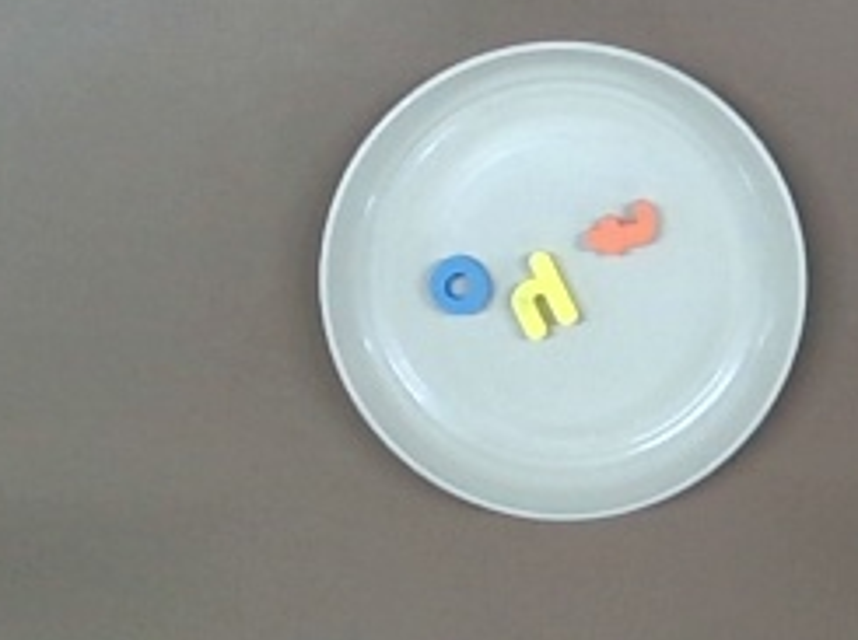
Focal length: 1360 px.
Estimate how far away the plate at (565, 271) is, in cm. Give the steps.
Real span ≈ 19.9 cm
Edges: (325, 329), (799, 234)
Span in pixels = √((799 - 325)² + (329 - 234)²) = 483 px
Depth = focal length · real span / span in pixels = 1360 · 19.9 / 483 = 56.0 cm
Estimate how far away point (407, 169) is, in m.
0.565
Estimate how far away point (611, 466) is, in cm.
58.2
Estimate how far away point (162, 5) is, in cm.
56.4
